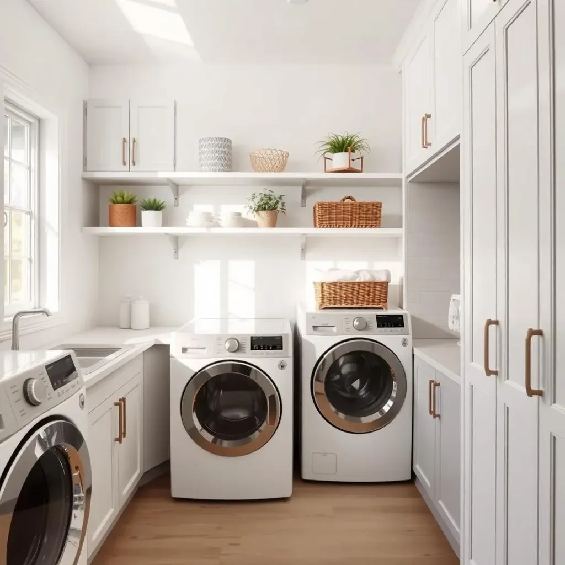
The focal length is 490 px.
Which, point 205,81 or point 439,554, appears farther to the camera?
point 205,81

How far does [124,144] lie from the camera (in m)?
3.13

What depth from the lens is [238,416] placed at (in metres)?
2.65

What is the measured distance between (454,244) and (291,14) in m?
1.63

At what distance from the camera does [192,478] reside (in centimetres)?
262

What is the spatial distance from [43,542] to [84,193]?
7.28ft

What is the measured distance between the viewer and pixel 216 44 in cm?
297

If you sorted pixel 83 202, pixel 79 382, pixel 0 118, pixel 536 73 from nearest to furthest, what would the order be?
pixel 536 73 < pixel 79 382 < pixel 0 118 < pixel 83 202

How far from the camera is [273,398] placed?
2604 mm

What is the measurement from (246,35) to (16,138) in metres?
1.40

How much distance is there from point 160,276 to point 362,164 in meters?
1.55

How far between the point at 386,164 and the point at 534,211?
7.17 feet

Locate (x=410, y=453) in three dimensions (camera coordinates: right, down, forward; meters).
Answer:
(0.73, 0.97, 2.80)

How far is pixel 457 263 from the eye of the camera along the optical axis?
10.0ft

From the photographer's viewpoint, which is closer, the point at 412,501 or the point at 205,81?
the point at 412,501

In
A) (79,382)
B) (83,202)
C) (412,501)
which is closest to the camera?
(79,382)

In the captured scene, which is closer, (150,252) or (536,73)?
(536,73)

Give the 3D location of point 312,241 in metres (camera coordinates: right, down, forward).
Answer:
(0.20, -0.28, 3.34)

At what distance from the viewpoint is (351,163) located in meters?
3.08

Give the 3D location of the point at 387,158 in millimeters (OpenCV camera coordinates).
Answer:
(704, -834, 3307)

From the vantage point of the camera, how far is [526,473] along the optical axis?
1.29m

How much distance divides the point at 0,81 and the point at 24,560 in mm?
1901

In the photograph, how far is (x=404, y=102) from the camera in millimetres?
3084
